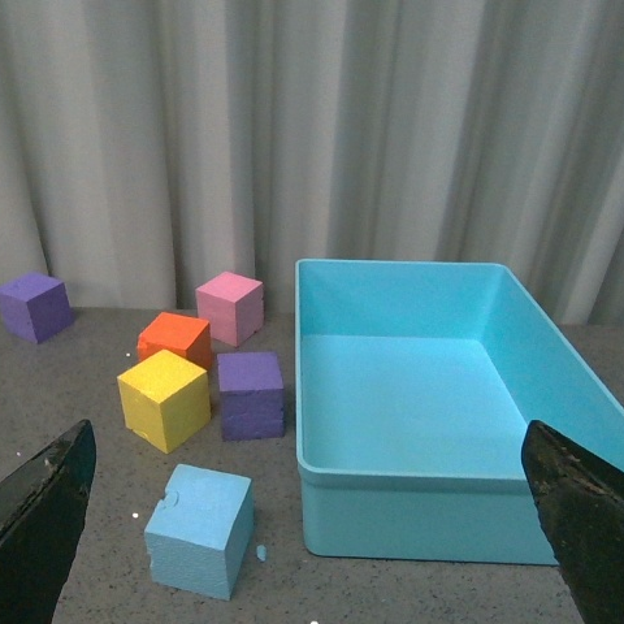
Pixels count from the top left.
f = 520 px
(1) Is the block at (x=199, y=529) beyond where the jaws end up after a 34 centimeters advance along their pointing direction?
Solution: No
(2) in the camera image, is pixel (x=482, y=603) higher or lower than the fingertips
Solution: In the camera image, pixel (x=482, y=603) appears lower than the fingertips.
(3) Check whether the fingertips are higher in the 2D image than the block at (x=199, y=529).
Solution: Yes.
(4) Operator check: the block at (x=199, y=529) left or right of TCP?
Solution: Hmm, left.
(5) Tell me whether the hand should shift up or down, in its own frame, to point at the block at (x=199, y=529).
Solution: Move down.
